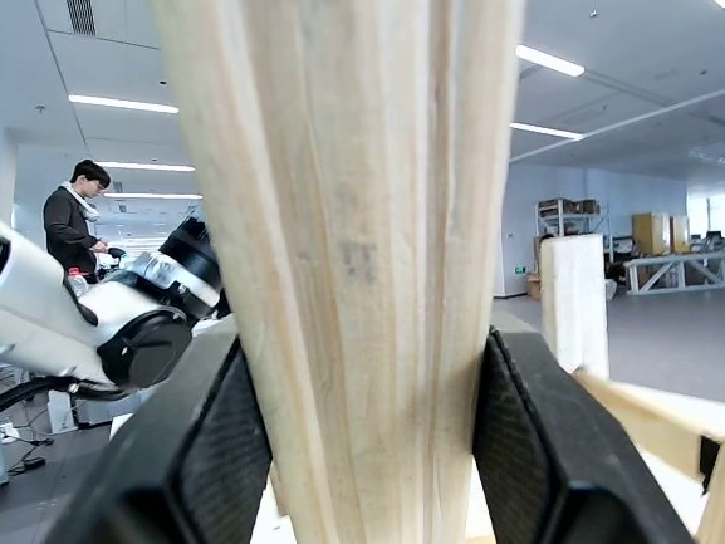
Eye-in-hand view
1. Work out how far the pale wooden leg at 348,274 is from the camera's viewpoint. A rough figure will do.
Approx. 63 mm
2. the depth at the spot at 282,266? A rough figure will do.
Approx. 63 mm
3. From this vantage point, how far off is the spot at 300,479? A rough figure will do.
Approx. 79 mm
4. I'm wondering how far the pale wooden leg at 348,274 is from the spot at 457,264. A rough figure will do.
Approx. 18 mm
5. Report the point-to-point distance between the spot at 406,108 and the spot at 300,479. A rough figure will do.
Approx. 74 mm
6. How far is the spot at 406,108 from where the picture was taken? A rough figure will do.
Approx. 58 mm
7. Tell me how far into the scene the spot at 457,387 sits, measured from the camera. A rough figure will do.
Approx. 72 mm
